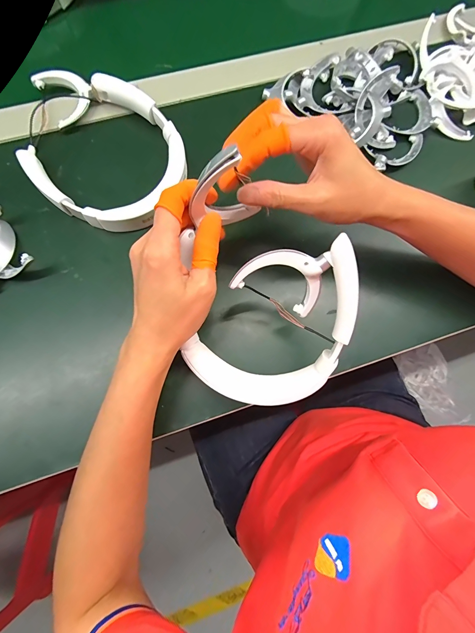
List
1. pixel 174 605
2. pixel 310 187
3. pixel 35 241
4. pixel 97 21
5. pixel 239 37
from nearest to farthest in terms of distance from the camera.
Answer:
1. pixel 310 187
2. pixel 35 241
3. pixel 97 21
4. pixel 239 37
5. pixel 174 605

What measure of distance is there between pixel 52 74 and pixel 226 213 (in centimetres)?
27.8

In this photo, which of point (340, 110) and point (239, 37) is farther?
point (239, 37)

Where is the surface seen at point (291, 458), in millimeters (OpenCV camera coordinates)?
(69, 184, 385)

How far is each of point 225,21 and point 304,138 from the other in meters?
0.40

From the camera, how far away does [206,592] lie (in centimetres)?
88.4

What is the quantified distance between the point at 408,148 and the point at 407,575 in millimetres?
402

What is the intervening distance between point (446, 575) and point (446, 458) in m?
0.08

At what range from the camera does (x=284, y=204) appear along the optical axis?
21.7cm

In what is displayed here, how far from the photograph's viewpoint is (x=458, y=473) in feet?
0.67

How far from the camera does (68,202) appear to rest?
0.962 feet

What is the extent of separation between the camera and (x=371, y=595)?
16.1cm

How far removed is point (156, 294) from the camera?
0.20 metres

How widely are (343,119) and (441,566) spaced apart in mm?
407

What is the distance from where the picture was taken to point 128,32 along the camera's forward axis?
407mm

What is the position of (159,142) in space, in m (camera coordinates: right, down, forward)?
(-0.087, -0.195, 0.333)

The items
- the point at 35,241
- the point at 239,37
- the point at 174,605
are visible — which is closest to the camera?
the point at 35,241

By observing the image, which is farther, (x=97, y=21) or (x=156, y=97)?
(x=97, y=21)

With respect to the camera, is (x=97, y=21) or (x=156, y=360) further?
(x=97, y=21)

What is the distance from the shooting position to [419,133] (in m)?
0.34

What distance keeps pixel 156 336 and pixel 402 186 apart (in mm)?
224

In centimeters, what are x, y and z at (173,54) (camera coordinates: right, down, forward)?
(-9.5, -38.9, 44.2)

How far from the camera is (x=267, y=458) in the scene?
0.46m
